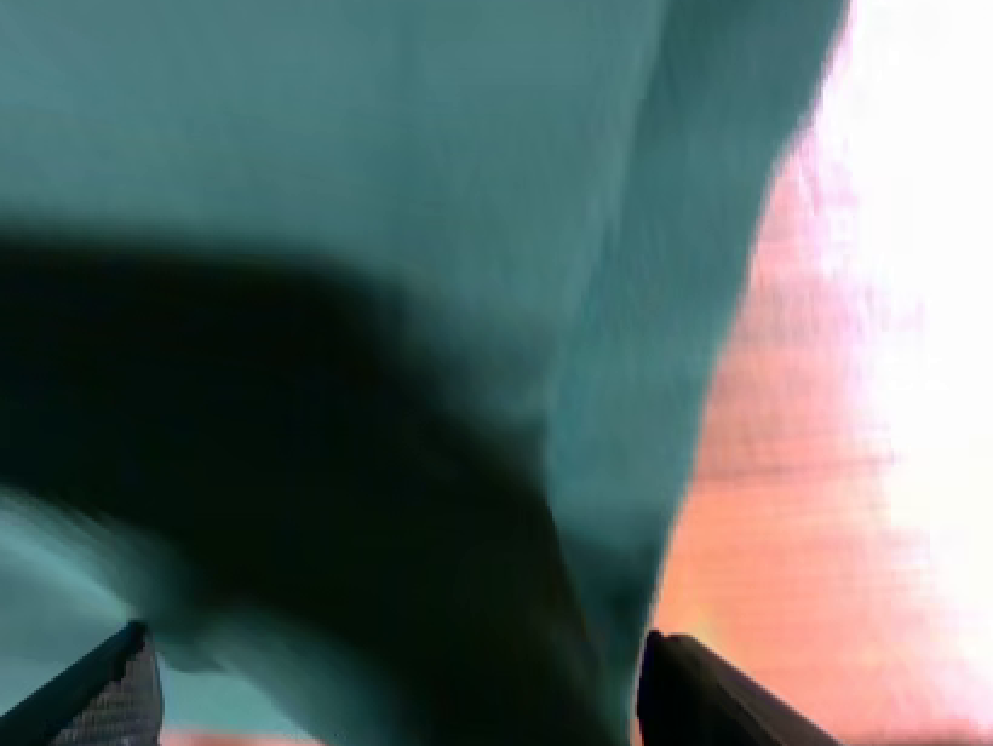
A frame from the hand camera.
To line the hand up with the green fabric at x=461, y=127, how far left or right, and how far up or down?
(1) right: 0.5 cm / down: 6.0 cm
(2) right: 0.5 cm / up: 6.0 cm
2
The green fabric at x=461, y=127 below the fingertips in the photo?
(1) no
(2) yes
1
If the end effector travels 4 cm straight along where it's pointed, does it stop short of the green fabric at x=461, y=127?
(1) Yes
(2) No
2
